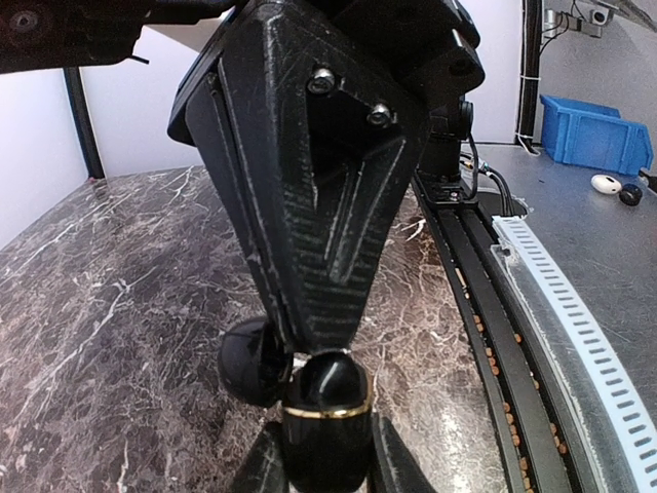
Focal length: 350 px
Q: From the camera, how far is the surface at column 182, row 347 (centimeters)? Digits only.
A: 26.7
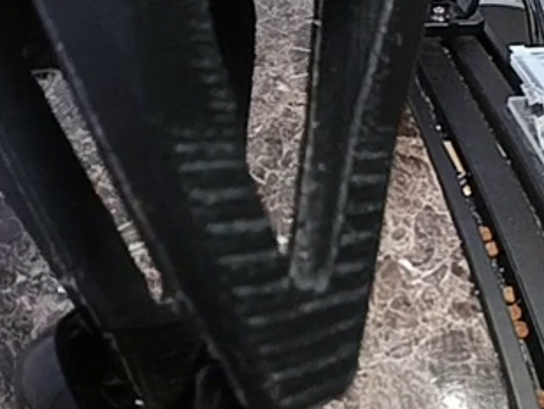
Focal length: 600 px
Q: From the camera, how far is the surface at column 453, row 283 (centimeters)? Digits only.
A: 24.2
